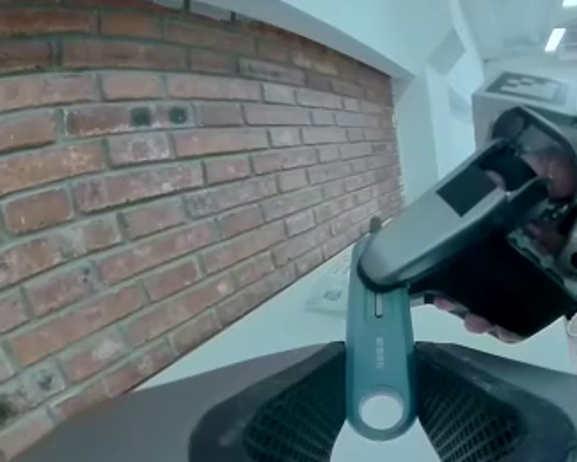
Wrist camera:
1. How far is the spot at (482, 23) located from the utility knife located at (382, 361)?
487.4 cm.
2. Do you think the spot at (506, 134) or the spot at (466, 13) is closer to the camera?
The spot at (506, 134).
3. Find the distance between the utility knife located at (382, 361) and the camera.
10.0 cm.
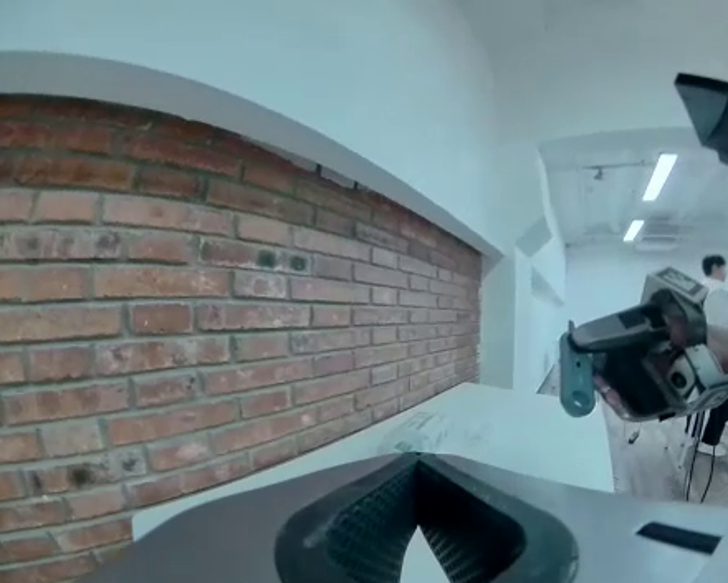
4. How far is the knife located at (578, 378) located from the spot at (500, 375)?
114.2 cm.
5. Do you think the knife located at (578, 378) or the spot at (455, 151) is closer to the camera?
The knife located at (578, 378).
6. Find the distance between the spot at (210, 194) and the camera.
42.9 cm.
